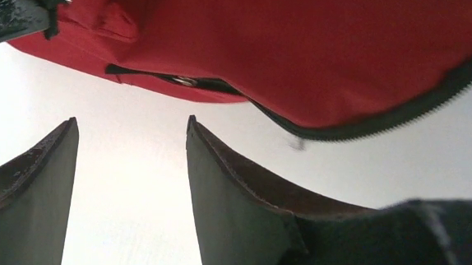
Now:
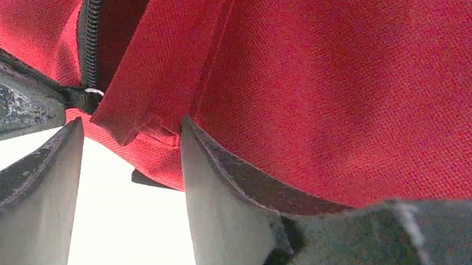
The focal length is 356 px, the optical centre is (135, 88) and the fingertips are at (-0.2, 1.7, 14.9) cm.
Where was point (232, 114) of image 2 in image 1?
[174, 0]
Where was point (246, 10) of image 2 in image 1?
out of view
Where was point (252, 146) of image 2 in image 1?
[188, 23]
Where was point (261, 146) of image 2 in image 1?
[194, 23]
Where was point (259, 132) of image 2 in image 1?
[192, 12]
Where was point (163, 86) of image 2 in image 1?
out of view
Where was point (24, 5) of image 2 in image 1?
out of view
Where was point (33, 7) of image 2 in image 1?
out of view
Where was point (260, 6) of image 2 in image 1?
out of view
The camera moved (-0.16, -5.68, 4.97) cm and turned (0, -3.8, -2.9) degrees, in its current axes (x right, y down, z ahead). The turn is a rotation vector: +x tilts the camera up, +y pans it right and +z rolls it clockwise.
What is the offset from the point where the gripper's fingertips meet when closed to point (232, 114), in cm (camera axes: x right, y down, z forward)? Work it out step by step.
Same point in image 1: (174, 0)
Lens distortion: small
Without the rotation = (174, 0) rotated by (0, 3.8, 2.9) degrees = (203, 2)
Shift in y = 2 − 114 = -112 px
Pixels from centre = 2 − 88 = -86 px
Depth = (focal length × move down − pixels from centre × move ahead) / shift = (356 × (-5.68) − (-86) × 4.97) / (-112) = (-2022.08 − (-427.42)) / (-112) = -1594.66 / (-112) = 14.2 cm
Right of the camera = (x − centre x) × depth / focal length = (232 − 135) × 14.2 / 356 = 3.9 cm
Down from the camera = (y − centre y) × depth / focal length = (114 − 88) × 14.2 / 356 = 1.0 cm
From the fingertips = (right, down, depth) − fingertips = (3.9, 1.0, 14.2) − (-0.2, 1.7, 14.9) = (4.1, -0.7, -0.7) cm
Between the fingers? maybe
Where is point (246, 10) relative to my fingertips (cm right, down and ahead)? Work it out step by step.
Same point in image 1: out of view, so can't triangulate
Estimated depth ≈ 13.7 cm
Right of the camera = (x − centre x) × depth / focal length = (246 − 135) × 13.7 / 356 = 4.3 cm
Down from the camera = (y − centre y) × depth / focal length = (10 − 88) × 13.7 / 356 = -3.0 cm
From the fingertips = (right, down, depth) − fingertips = (4.3, -3.0, 13.7) − (-0.2, 1.7, 14.9) = (4.5, -4.7, -1.2) cm
Between the fingers? no
